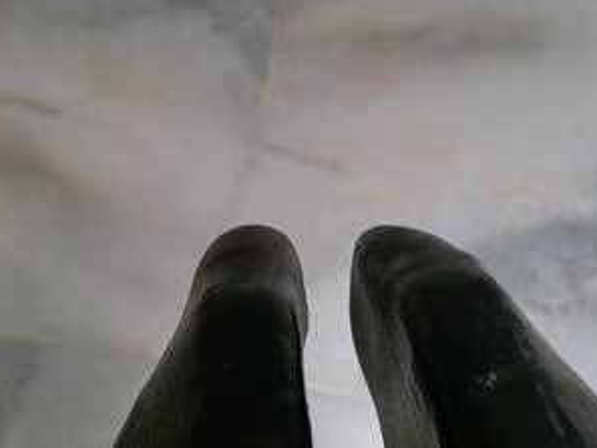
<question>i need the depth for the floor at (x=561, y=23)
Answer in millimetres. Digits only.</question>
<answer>760</answer>
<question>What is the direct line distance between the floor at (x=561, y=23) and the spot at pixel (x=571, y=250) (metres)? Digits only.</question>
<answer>0.213</answer>
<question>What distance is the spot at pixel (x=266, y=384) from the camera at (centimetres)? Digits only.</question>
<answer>6.4</answer>
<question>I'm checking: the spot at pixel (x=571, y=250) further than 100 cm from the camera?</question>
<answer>no</answer>
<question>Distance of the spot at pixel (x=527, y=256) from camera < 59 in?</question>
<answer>yes</answer>
